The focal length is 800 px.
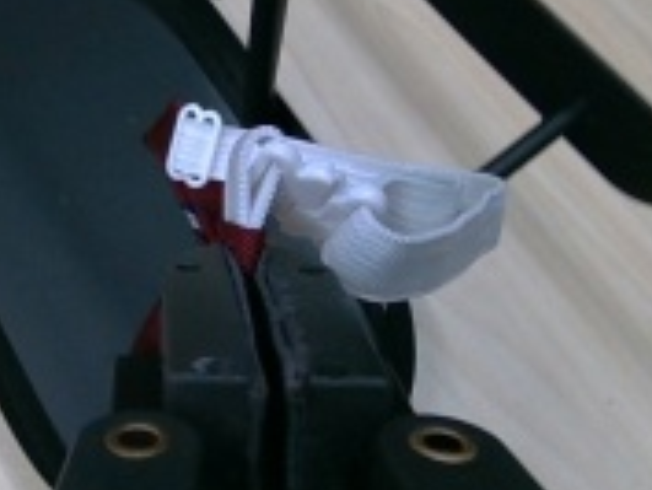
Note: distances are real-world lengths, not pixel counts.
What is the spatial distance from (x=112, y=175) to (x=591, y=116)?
0.730 ft

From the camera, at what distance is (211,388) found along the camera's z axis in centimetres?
7.2

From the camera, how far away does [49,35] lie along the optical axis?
35.6cm

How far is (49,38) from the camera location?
356mm

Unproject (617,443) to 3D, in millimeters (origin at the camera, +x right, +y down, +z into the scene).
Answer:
(108, 76, 332)

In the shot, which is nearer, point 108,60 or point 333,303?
point 333,303

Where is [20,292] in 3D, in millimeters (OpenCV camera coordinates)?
(-125, 20, 312)

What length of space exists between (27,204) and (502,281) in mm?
201

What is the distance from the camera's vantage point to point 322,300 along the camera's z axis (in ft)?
0.289

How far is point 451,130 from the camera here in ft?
1.224

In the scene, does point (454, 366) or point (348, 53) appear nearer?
point (454, 366)

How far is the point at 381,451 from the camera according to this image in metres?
0.069

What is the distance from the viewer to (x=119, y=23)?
0.363m

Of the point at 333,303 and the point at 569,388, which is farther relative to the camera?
the point at 569,388

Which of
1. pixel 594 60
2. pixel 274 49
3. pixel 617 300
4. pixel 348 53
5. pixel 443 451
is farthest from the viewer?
pixel 348 53

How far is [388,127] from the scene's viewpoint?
1.211 ft

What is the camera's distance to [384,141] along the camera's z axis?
1.202 ft

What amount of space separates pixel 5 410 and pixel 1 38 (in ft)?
0.581

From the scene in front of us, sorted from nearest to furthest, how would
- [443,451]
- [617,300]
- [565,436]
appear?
[443,451] < [565,436] < [617,300]

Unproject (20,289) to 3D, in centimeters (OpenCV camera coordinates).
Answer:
(-12.5, 1.8, 31.2)

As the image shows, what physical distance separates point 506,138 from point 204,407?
0.322m

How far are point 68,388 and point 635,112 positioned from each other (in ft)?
0.741

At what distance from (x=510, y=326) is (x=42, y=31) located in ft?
0.797
